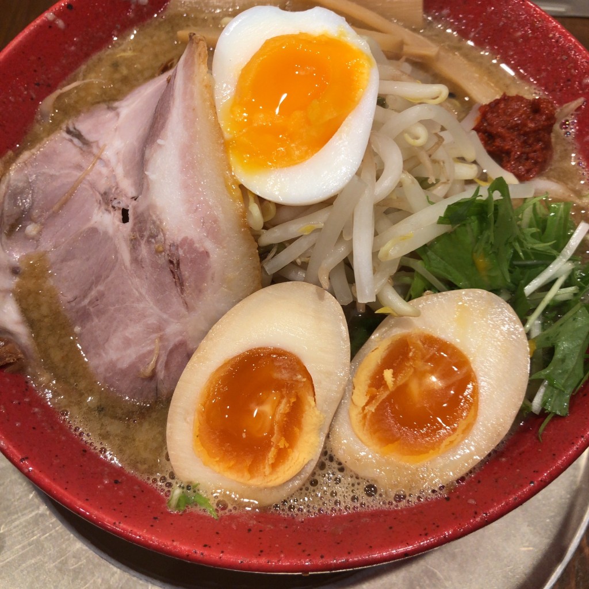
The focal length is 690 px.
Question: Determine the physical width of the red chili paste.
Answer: About 2.4 centimeters

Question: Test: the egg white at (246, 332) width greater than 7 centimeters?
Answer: Nope

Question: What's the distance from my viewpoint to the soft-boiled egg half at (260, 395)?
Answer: About 16.4 centimeters

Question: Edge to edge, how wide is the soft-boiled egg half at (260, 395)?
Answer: About 3.7 centimeters

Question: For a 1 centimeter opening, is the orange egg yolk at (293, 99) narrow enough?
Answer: Nope

